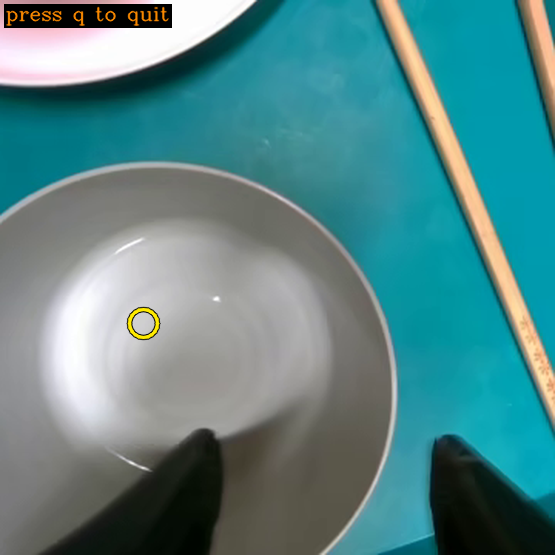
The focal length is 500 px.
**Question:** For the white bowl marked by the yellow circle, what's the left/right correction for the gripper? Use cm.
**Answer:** left by 6.1

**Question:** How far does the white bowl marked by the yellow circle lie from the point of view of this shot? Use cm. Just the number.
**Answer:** 16.7

